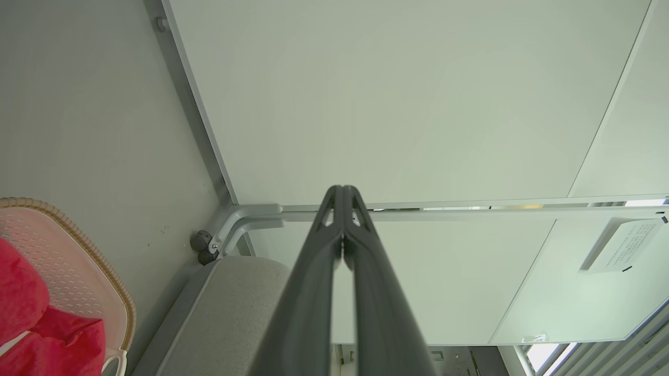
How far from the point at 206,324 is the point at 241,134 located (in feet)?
1.663

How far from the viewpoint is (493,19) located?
564 millimetres

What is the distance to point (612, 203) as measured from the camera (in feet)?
2.744

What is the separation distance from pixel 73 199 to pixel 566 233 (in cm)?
142.0

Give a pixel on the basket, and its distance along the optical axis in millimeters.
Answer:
(79,261), 340 millimeters

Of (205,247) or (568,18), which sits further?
(205,247)

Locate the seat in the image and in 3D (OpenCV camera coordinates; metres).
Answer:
[235,303], at (-0.237, 0.296, 0.599)

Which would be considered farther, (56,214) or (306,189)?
(306,189)

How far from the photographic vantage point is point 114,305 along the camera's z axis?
384 mm

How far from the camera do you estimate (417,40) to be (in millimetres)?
604

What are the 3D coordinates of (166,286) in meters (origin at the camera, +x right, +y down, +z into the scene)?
(-0.447, 0.287, 0.659)

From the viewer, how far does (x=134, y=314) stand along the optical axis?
1.277 feet

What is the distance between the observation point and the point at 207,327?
0.550 metres

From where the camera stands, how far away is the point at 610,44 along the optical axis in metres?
0.571

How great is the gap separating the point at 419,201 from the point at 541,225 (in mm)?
464

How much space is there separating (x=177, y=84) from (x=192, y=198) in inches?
13.33

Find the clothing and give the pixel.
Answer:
[31,313]

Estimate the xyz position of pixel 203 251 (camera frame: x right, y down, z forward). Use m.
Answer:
(-0.409, 0.227, 0.785)

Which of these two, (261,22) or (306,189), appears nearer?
(261,22)

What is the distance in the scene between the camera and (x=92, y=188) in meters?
0.478
